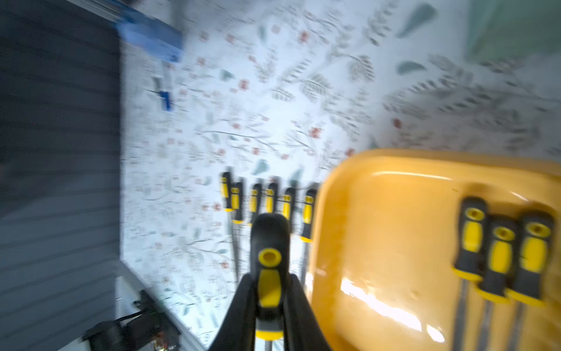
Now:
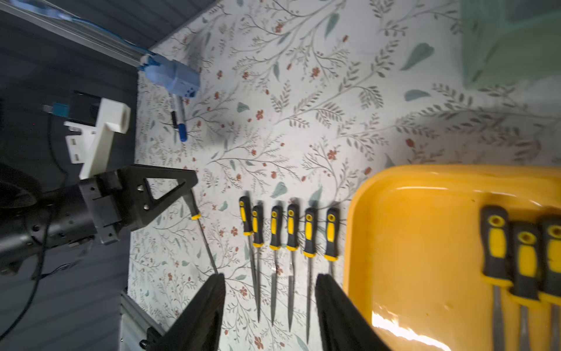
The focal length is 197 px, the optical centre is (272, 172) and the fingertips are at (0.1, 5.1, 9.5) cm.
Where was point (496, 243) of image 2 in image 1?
[471, 237]
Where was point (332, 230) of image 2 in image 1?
[309, 212]
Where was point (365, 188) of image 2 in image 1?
[339, 172]
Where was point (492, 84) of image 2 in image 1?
[496, 58]
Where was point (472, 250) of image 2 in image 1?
[446, 241]
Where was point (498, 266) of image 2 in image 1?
[470, 259]
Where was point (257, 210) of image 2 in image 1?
[239, 187]
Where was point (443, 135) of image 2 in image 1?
[433, 116]
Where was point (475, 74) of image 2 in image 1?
[478, 45]
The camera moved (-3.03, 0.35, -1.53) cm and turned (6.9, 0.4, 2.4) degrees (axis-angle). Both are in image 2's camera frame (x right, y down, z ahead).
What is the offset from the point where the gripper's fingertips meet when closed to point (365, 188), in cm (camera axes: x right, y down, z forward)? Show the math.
Match in image 1: (339, 172)
Lens distortion: small
Without the rotation = (339, 172) rotated by (-6.9, -0.4, -2.4) degrees = (338, 193)
Shift in x = 338 - 365 = -27 px
Pixels from centre = 338 - 272 = 66 px
Depth = (focal length · move right - pixels from centre · move ahead) / shift = (197 · (-3.03) - 66 · (-1.53)) / (-27) = (-596.91 - (-100.98)) / (-27) = -495.93 / (-27) = 18.4 cm
Right of the camera = (x - centre x) · depth / focal length = (365 - 272) · 18.4 / 197 = 8.7 cm
Down from the camera = (y - centre y) · depth / focal length = (188 - 172) · 18.4 / 197 = 1.5 cm
Offset = (right, down, depth) - fingertips = (8.7, 1.5, 18.4) - (0.1, 5.1, 9.5) = (8.6, -3.6, 8.9) cm
Between the fingers? no
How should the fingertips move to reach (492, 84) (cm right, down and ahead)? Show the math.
Match in image 1: (496, 58)
Lens distortion: small
Without the rotation = (496, 58) rotated by (-6.9, -0.4, -2.4) degrees = (475, 80)
Shift in x = 475 - 492 = -17 px
Pixels from centre = 475 - 272 = 203 px
Depth = (focal length · move right - pixels from centre · move ahead) / shift = (197 · (-3.03) - 203 · (-1.53)) / (-17) = (-596.91 - (-310.59)) / (-17) = -286.32 / (-17) = 16.8 cm
Right of the camera ≈ 19.0 cm
Down from the camera ≈ -7.0 cm
Offset = (right, down, depth) - fingertips = (19.0, -7.0, 16.8) - (0.1, 5.1, 9.5) = (18.9, -12.1, 7.3) cm
Between the fingers? no
